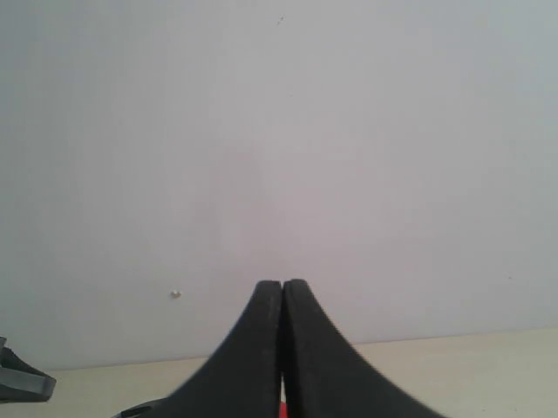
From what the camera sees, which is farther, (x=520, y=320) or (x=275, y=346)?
(x=520, y=320)

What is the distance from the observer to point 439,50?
558 millimetres

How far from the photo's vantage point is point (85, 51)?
24.38 inches

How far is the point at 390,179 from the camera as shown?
61.1 cm

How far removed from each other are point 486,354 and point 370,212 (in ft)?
0.800

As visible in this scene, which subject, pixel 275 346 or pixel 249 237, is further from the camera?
pixel 249 237

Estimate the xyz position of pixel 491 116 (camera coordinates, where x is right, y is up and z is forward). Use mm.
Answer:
(280, 98, 569)

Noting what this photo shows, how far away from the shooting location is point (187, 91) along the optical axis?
0.618 meters

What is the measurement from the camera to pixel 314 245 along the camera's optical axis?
0.654 m

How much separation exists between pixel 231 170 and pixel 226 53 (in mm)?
165

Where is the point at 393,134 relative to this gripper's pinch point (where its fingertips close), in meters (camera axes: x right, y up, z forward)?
(0.158, 0.111, 0.475)

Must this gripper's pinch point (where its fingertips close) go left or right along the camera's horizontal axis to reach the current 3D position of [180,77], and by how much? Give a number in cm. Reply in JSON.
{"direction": "left", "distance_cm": 14.1}

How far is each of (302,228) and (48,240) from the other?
0.416 m

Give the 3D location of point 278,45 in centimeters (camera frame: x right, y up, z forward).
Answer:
(0.1, 19.7, 58.5)

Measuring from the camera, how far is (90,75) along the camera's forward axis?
24.74 inches

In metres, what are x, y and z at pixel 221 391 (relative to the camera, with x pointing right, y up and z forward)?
(-0.009, -0.031, 0.067)

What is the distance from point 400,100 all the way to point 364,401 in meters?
0.561

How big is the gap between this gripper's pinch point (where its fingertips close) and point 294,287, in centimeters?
1.4

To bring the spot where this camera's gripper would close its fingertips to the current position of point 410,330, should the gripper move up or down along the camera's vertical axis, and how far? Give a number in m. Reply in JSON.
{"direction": "down", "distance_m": 0.181}

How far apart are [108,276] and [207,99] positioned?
0.338 m

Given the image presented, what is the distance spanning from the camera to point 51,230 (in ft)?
2.302

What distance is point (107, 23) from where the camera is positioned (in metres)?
0.606

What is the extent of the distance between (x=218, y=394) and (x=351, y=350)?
0.028 metres

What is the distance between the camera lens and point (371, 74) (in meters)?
0.578
